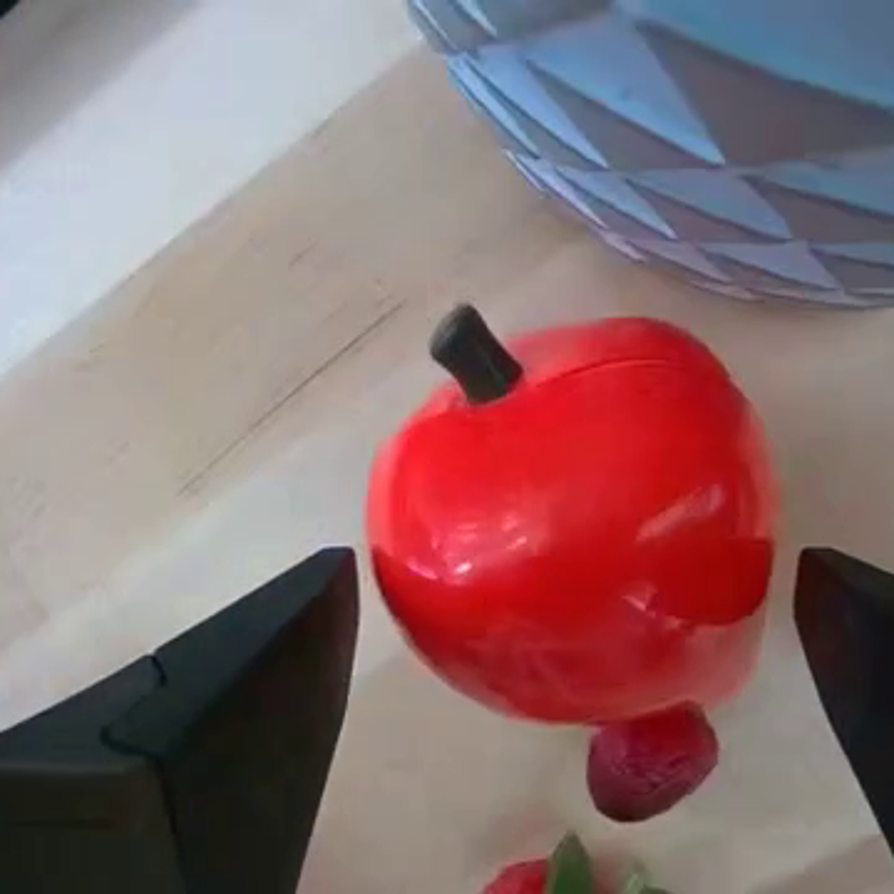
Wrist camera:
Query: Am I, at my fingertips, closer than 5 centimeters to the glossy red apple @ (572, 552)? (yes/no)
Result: yes
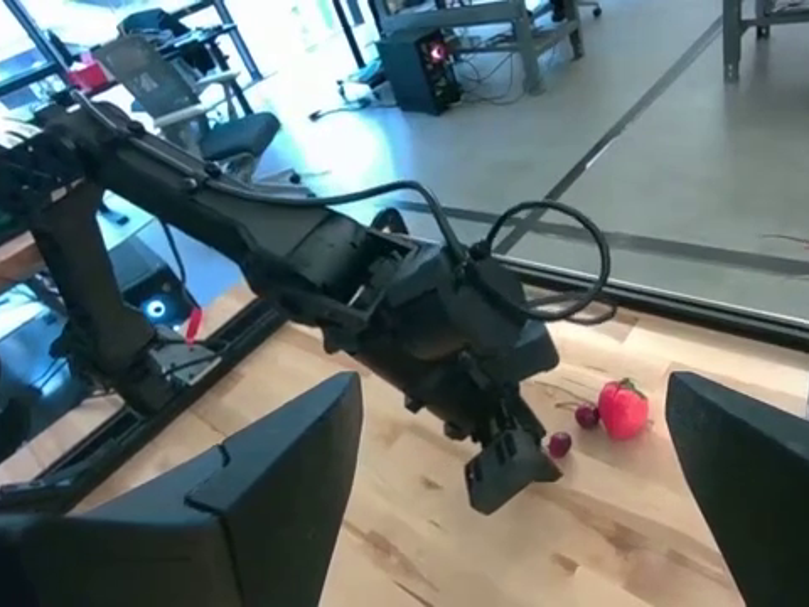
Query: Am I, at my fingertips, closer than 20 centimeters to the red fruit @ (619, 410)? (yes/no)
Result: no
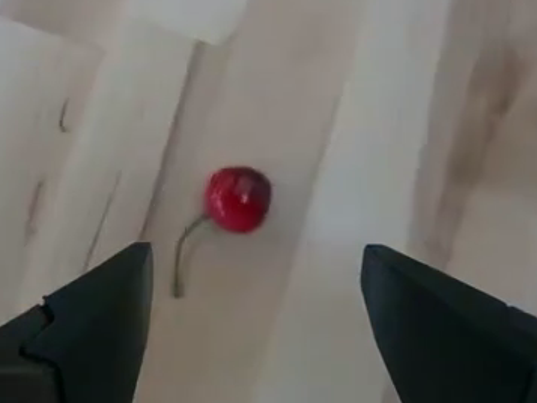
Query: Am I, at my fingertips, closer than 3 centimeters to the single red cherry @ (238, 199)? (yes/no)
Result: no
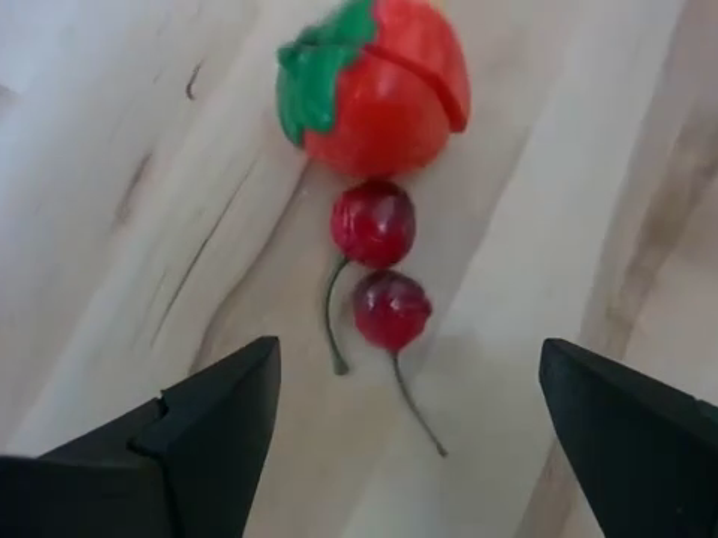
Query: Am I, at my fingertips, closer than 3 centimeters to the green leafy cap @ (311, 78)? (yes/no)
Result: no
